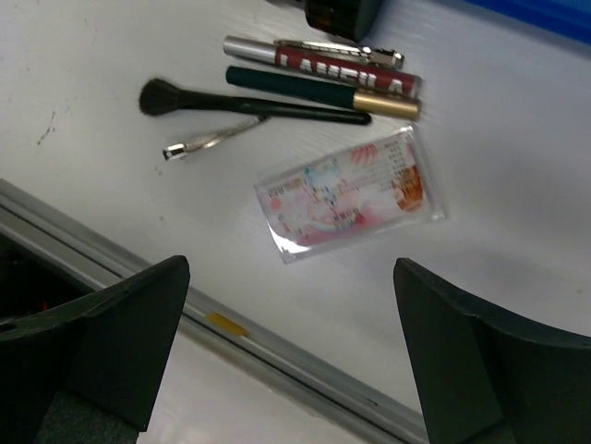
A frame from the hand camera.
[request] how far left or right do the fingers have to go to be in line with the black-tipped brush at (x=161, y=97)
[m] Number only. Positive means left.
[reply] +0.103
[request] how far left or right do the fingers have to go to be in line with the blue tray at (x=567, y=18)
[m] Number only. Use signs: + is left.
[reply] -0.137
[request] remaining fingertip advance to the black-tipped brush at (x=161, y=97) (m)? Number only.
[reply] 0.163
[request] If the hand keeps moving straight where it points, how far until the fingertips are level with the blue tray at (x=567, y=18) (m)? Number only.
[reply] 0.113
